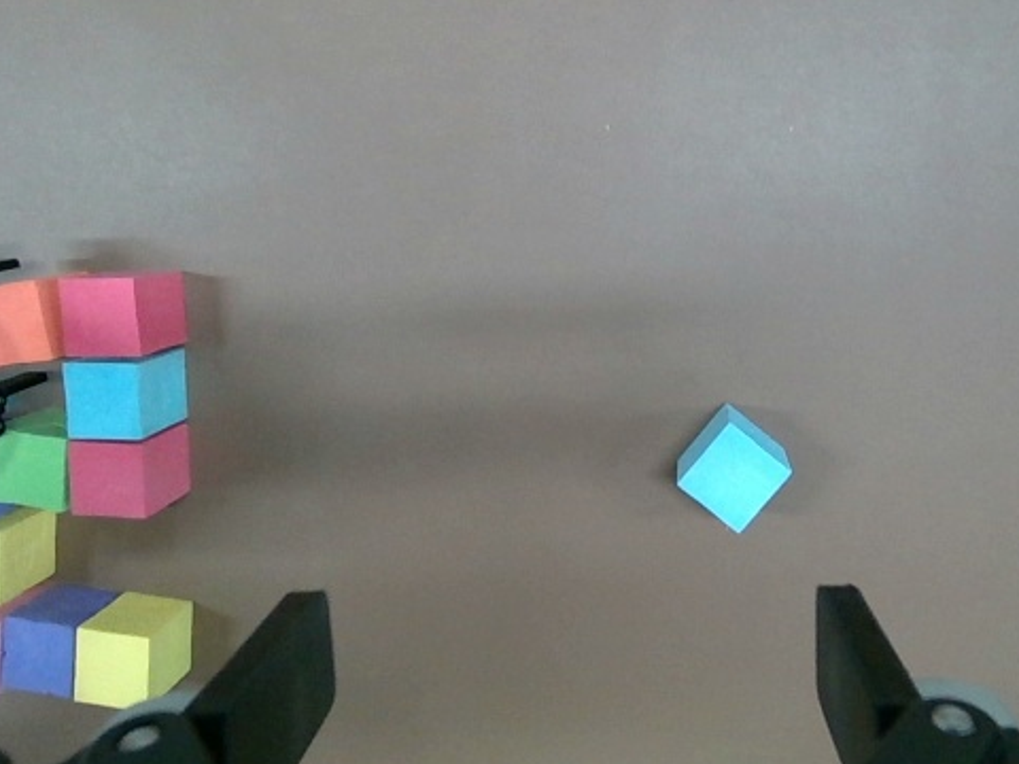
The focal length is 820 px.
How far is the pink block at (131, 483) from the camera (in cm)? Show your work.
Actual size ≈ 5.7 cm
Endpoints: (125, 443), (136, 516)
Apparent size = sqrt((136 - 125)^2 + (516 - 443)^2) = 74 px
Distance = focal length * actual size / apparent size = 820 * 5.7 / 74 = 63.2 cm
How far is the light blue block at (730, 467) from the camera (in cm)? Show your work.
Actual size ≈ 6.6 cm
Endpoints: (697, 439), (769, 499)
Apparent size = sqrt((769 - 697)^2 + (499 - 439)^2) = 94 px
Distance = focal length * actual size / apparent size = 820 * 6.6 / 94 = 57.6 cm
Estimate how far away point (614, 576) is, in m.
0.664
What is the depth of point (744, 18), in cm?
60.6
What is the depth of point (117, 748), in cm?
10.0
